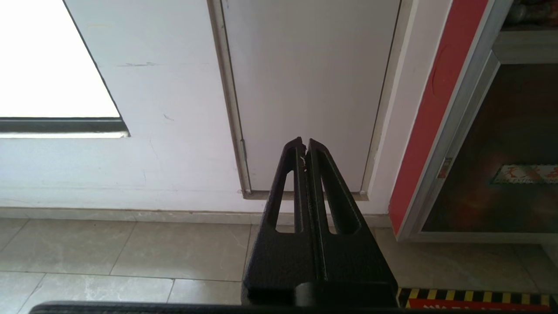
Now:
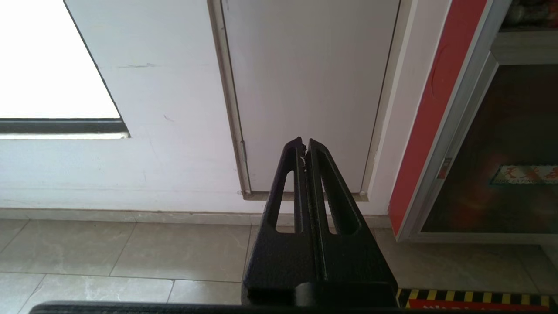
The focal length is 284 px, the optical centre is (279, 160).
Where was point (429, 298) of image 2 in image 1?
[429, 297]
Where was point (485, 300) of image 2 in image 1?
[486, 299]
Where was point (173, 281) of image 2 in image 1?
[173, 280]
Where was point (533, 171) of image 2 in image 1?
[534, 170]
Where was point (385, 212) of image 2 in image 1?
[385, 211]
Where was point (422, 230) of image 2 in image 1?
[422, 229]
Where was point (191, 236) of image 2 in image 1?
[191, 235]
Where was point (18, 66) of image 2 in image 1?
[17, 65]
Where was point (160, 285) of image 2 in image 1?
[160, 285]
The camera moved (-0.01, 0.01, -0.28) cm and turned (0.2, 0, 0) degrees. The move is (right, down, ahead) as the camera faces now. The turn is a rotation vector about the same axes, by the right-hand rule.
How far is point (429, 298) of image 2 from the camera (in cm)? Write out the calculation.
In image 1: (429, 297)
Lens distortion: small
Without the rotation = (429, 297) rotated by (-0.2, 0, 0) degrees = (429, 298)
Parallax in x = 429 − 429 = 0 px, too small to triangulate
Estimated depth ≈ 113.9 cm
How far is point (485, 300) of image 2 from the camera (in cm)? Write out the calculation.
In image 1: (486, 299)
Lens distortion: small
Without the rotation = (486, 299) rotated by (-0.2, 0, 0) degrees = (486, 300)
Parallax in x = 486 − 485 = 1 px, too small to triangulate
Estimated depth ≈ 112.2 cm
